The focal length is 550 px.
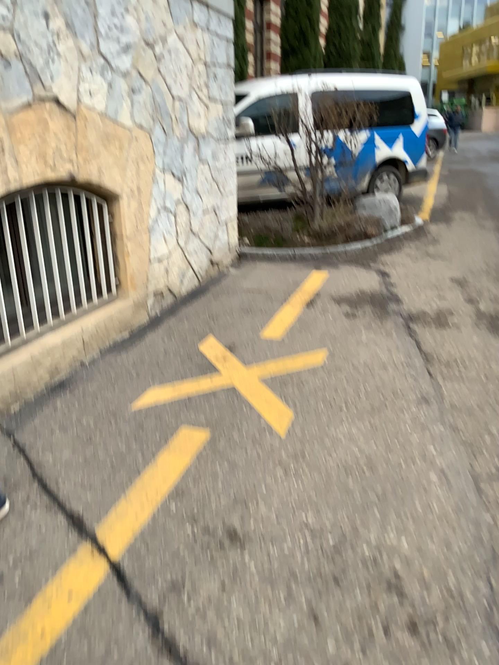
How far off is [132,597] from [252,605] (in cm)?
37

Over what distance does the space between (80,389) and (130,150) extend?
1.55 metres

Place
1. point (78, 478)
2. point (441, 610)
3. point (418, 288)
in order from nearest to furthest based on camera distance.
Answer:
point (441, 610), point (78, 478), point (418, 288)

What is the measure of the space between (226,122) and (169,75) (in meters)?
1.18

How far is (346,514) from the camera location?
2.05 metres

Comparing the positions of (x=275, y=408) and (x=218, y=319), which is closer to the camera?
(x=275, y=408)

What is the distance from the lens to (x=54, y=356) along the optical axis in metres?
2.98

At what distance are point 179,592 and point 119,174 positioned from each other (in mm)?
2531

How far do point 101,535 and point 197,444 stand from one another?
25.7 inches

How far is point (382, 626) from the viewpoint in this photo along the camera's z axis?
160cm

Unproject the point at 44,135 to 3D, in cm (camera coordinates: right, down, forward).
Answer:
(-100, -93, 269)

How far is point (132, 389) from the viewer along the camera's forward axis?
9.80ft

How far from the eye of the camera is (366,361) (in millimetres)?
3361

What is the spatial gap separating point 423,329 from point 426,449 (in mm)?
1559

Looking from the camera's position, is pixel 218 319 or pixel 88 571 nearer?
pixel 88 571

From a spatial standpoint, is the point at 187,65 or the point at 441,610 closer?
the point at 441,610

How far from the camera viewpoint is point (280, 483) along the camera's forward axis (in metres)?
2.23

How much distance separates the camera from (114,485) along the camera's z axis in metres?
2.22

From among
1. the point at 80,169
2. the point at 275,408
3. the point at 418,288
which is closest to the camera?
the point at 275,408

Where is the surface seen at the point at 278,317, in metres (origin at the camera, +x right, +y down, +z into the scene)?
(0.22, -0.06, 4.12)

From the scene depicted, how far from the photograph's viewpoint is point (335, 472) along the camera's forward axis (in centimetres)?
230

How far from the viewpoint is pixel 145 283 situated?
3.86 m

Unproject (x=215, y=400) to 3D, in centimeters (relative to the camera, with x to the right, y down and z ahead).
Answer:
(-17, 39, 286)
